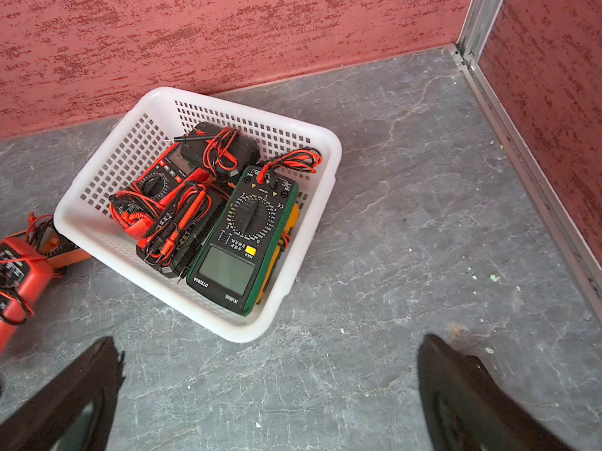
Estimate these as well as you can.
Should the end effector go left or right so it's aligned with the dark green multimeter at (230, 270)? Left.
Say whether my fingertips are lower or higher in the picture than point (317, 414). Higher.
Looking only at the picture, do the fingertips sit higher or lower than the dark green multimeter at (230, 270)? Lower.
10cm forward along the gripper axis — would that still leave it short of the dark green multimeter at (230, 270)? Yes.
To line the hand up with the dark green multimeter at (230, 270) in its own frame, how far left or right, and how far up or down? 4.2cm to the left, then 16.6cm down.
